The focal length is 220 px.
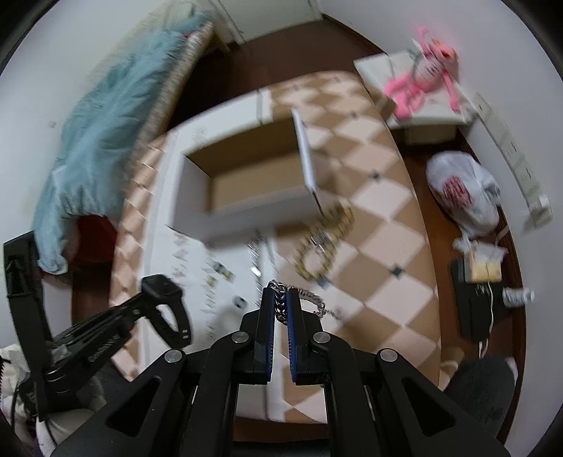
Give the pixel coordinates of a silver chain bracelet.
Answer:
(310,299)

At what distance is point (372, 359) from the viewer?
0.215 ft

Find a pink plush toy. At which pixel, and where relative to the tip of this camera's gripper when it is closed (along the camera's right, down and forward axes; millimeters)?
(422, 84), offset (508, -584, 362)

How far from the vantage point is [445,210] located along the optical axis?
21.22 inches

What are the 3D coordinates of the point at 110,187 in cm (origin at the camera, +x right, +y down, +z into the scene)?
(-43.0, -13.3, 41.8)

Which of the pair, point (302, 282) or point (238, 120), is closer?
point (302, 282)

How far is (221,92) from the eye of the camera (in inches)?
48.94

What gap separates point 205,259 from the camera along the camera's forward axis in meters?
0.297

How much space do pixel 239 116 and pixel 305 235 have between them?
0.284 metres

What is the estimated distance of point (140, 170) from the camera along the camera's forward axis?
1.484 feet

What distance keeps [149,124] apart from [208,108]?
81.0 cm

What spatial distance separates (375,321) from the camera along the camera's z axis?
0.661 ft

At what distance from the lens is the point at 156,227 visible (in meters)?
0.359

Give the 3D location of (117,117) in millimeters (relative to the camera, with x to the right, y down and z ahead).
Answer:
(-500, -375, 449)

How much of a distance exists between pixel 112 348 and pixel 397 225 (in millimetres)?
291

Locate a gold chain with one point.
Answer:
(324, 243)

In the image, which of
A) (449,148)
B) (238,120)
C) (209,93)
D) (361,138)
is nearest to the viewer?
(361,138)

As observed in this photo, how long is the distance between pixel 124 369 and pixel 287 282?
0.394m

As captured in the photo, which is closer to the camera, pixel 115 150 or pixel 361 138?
pixel 361 138

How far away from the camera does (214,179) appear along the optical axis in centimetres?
33.5
